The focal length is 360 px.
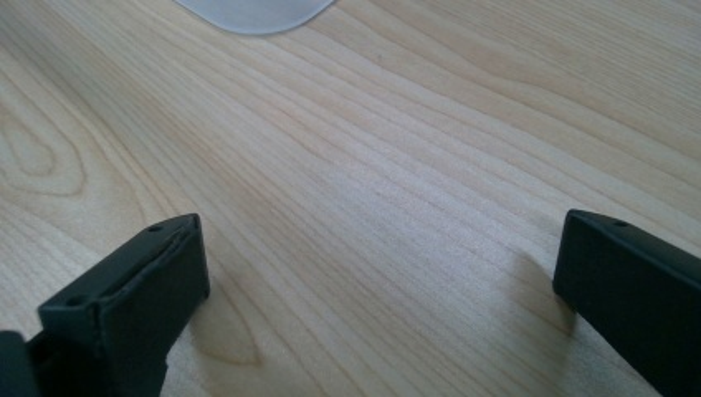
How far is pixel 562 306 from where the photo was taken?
3.72 inches

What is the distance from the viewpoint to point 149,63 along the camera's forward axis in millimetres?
134

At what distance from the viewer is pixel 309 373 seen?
0.09 m

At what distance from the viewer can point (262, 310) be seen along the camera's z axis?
0.09 m

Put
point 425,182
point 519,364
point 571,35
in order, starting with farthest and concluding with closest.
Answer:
point 571,35
point 425,182
point 519,364

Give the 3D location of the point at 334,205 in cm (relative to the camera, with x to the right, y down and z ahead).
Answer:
(-0.4, 0.2, 10.7)

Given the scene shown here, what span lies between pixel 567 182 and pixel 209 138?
116mm

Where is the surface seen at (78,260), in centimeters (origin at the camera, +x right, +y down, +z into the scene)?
(-7.6, 1.7, 9.9)

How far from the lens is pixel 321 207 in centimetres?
10.7

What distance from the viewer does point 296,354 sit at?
0.291ft

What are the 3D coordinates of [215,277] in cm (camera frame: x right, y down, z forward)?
(-3.6, 2.1, 9.8)

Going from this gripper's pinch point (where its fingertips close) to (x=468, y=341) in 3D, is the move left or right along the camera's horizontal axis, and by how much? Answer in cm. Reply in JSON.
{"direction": "right", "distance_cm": 2.1}

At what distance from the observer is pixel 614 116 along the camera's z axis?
0.12 meters

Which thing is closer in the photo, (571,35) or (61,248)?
(61,248)

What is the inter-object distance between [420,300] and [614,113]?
0.317 ft

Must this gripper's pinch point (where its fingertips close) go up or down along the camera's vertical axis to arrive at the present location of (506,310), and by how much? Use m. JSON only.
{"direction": "down", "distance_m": 0.023}

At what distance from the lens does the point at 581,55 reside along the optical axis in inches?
5.36

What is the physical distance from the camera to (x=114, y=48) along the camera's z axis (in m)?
0.14

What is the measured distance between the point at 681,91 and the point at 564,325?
0.10 metres

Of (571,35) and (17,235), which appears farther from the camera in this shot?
(571,35)

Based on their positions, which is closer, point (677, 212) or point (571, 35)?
point (677, 212)

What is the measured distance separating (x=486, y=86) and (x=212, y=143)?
0.10m

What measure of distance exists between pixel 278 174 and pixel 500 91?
8.3cm

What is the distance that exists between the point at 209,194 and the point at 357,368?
65 mm

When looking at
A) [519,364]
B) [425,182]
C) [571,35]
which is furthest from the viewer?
[571,35]

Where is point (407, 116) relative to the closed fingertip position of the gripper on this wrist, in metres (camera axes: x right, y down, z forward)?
(0.011, -0.034, 0.010)

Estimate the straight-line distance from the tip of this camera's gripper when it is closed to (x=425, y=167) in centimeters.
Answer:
2.2
